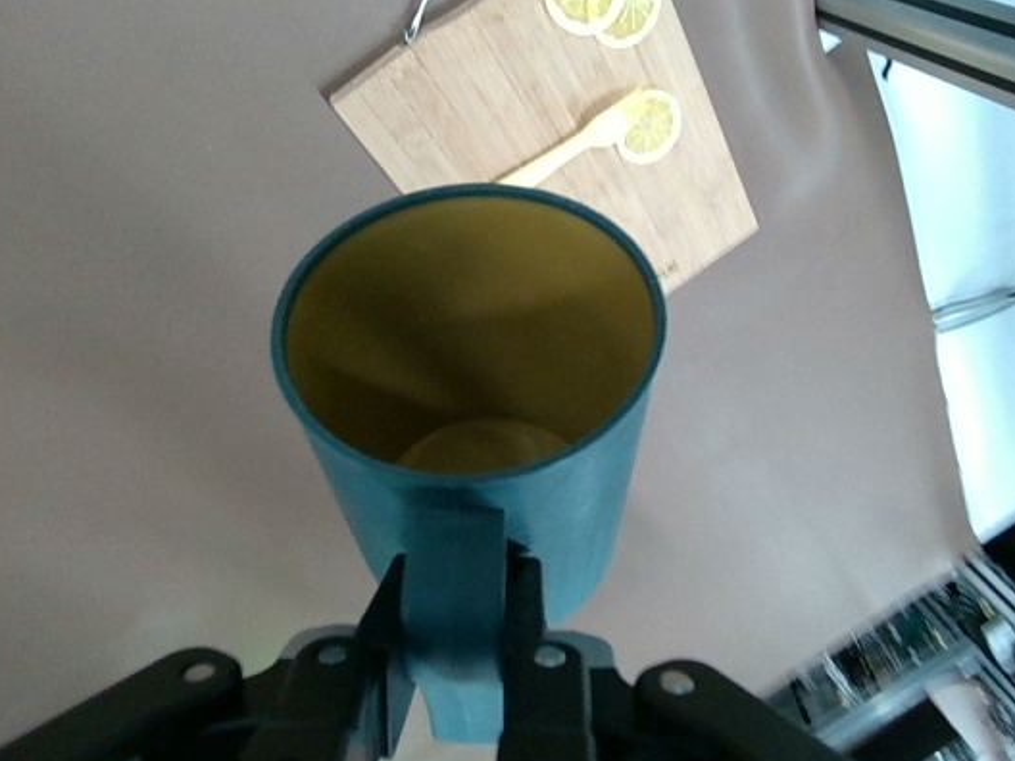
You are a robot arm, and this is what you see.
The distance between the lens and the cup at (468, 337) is 19.5 centimetres.
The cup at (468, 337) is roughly 6.6 centimetres across.
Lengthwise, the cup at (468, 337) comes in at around 10.3 centimetres.
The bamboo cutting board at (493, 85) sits 52.1 centimetres from the camera.
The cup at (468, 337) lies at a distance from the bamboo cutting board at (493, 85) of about 37.2 centimetres.
